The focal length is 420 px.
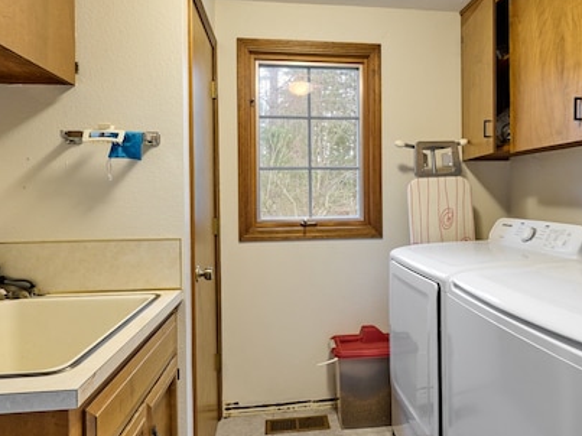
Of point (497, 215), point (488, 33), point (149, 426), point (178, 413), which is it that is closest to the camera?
point (149, 426)

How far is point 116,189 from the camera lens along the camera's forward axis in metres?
1.55

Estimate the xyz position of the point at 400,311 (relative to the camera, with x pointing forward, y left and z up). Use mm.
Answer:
(1820, -486, -408)

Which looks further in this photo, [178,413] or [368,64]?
[368,64]

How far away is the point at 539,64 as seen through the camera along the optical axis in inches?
66.9

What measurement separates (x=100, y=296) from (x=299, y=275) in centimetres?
116

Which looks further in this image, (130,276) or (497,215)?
(497,215)

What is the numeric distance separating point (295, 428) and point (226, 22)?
222 centimetres

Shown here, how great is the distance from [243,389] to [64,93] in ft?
5.73

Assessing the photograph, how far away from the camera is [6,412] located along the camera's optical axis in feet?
2.60

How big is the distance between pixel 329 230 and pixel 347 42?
107cm

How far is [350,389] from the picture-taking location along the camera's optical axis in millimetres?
2228

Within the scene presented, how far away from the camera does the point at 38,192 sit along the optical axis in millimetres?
1544

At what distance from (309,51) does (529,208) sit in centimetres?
151

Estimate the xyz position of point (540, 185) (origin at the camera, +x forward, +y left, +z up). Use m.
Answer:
(2.16, -1.34, 0.17)

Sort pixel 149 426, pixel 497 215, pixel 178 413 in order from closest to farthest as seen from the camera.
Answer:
pixel 149 426
pixel 178 413
pixel 497 215

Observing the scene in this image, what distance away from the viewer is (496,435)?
1049 mm

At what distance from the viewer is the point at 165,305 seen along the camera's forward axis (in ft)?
4.48

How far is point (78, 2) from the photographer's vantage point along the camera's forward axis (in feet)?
4.99

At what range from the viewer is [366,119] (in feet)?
7.95

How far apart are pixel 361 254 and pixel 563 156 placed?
115cm

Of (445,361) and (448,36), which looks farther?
(448,36)

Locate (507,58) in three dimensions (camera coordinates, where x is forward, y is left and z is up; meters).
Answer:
(2.00, -1.07, 0.79)
